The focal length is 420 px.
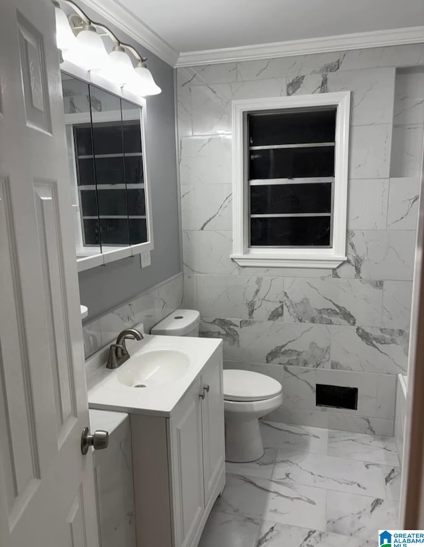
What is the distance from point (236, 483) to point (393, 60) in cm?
256

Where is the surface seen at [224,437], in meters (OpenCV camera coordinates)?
(0.07, 0.91, 2.32)

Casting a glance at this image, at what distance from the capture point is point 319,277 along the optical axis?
2718 millimetres

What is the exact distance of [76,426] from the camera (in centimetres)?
101

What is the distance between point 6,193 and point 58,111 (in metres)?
0.32

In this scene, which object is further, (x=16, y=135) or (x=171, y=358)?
(x=171, y=358)

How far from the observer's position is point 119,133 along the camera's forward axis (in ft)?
6.50

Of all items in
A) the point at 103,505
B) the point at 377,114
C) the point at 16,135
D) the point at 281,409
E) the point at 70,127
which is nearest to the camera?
the point at 16,135

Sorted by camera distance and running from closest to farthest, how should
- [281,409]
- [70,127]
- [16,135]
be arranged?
[16,135], [70,127], [281,409]

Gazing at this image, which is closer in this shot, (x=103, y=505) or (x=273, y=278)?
(x=103, y=505)

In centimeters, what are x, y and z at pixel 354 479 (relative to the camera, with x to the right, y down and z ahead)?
(80, 115, 234)

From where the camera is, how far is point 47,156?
861 mm

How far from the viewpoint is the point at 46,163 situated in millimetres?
857

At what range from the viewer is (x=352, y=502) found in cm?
216

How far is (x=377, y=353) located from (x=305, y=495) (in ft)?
3.26

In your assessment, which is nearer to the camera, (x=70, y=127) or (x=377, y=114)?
(x=70, y=127)

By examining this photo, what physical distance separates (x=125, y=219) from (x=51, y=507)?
4.64 ft

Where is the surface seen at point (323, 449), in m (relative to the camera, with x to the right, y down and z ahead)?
(0.70, 1.11, 2.62)

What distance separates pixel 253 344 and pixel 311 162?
1290 mm

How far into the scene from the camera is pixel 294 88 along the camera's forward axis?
8.42ft

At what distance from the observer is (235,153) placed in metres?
2.71

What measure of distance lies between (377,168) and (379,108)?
344 millimetres

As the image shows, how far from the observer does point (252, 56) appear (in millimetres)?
2577
